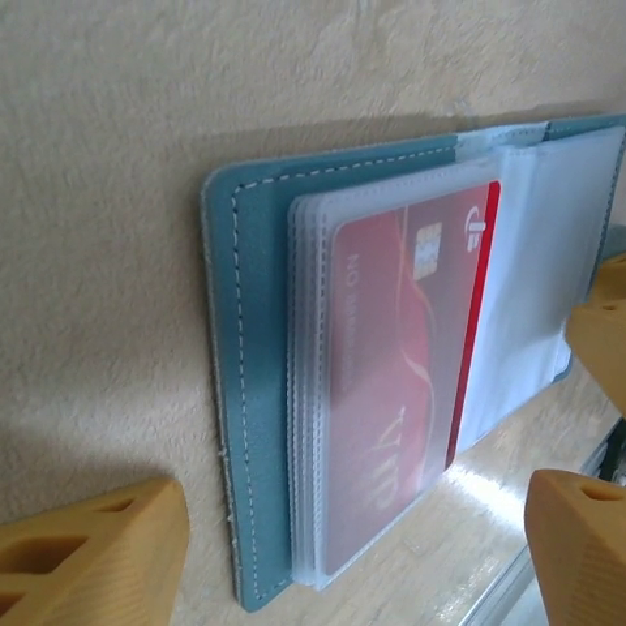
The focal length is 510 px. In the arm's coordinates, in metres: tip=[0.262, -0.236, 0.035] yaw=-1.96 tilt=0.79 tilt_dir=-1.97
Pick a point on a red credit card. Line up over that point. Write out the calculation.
Red credit card: at (406, 261)
Spot straight below the gripper: (311, 465)
Offset right in the picture ≈ 0.024 m
Offset up in the picture ≈ 0.037 m
Picture right, in the arm's axes = (cos(yaw), sin(yaw)) = (cos(-1.96), sin(-1.96)) = (-0.379, -0.925)
Picture up, in the arm's axes = (-sin(yaw), cos(yaw)) = (0.925, -0.379)
Move = offset right × picture right + offset up × picture up = 0.024 × (-0.379, -0.925) + 0.037 × (0.925, -0.379) = (0.025, -0.036) m
New position = tip + move = (0.262, -0.236) + (0.025, -0.036) = (0.287, -0.272) m
Length of the move = √(0.025² + (-0.036)²) = 0.044 m
Lined up before the move (within 0.02 m)? 0.044 ≥ 0.02, so no
